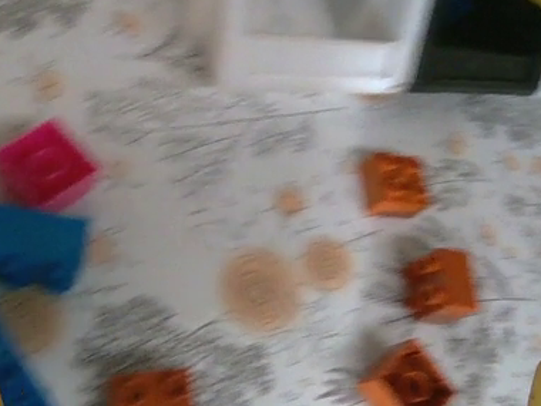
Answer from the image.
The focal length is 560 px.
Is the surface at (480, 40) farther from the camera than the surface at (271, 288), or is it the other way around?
surface at (480, 40)
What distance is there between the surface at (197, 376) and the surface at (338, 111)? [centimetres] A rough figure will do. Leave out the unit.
18
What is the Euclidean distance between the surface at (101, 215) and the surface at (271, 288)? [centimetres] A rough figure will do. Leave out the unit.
9
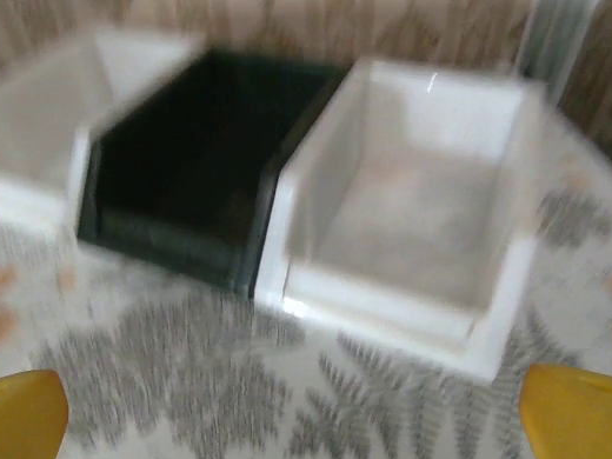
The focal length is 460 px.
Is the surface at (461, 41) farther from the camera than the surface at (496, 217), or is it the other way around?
surface at (461, 41)
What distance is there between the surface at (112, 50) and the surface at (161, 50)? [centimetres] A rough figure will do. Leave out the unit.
5
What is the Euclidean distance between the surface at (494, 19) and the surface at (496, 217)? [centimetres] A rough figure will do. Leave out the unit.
29
